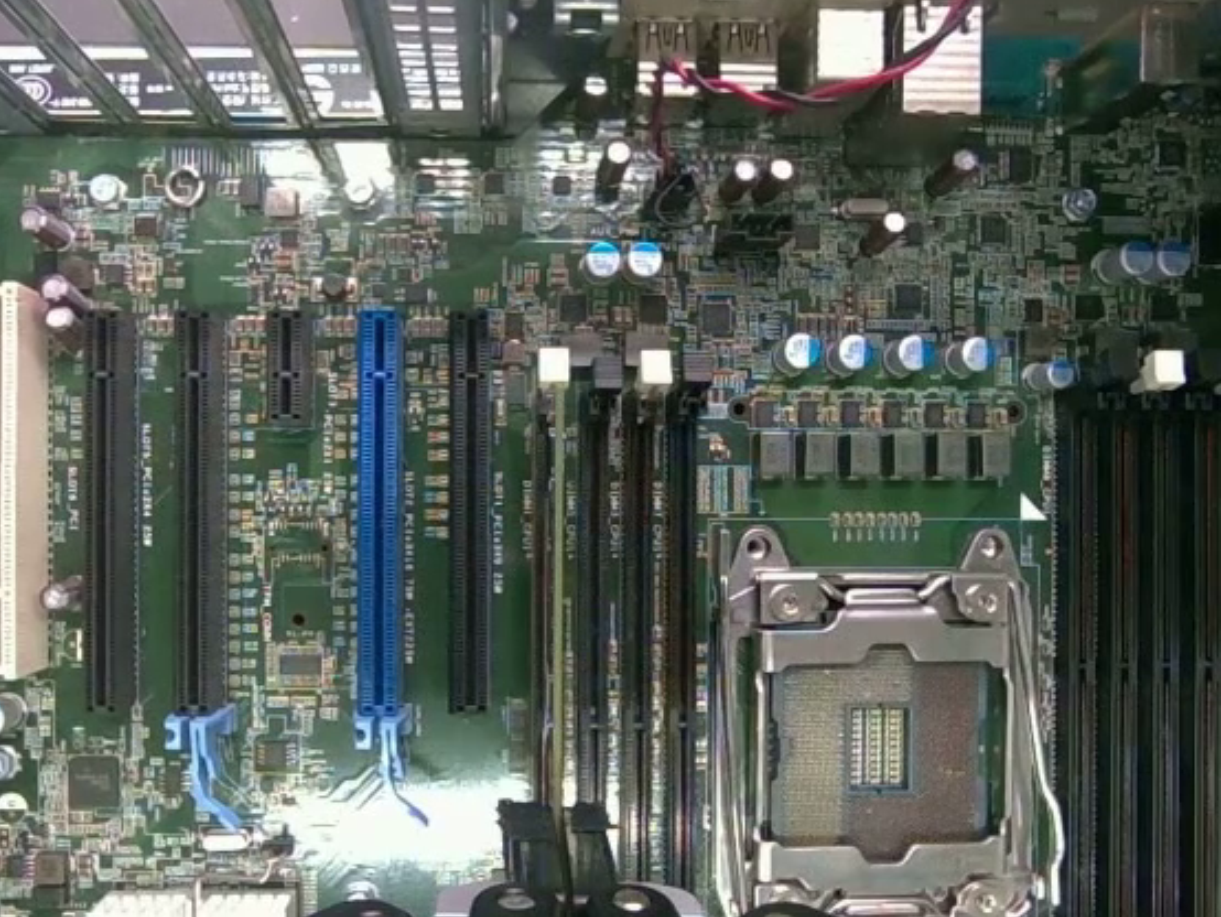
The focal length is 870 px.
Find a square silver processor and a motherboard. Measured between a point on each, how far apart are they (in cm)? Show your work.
Square silver processor: pixel (880, 774), depth ~ 20.1 cm
Motherboard: pixel (444, 486), depth ~ 20.1 cm
Gap in the image plane ~ 12.2 cm
Depth gap = 20.1 - 20.1 = 0.0 cm
Total distance = sqrt(gap in the image plane**2 + depth gap**2) = sqrt(12.2**2 + 0.0**2) = 12.2 cm
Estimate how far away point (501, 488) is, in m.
0.20
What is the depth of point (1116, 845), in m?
0.20
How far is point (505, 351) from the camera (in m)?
0.20
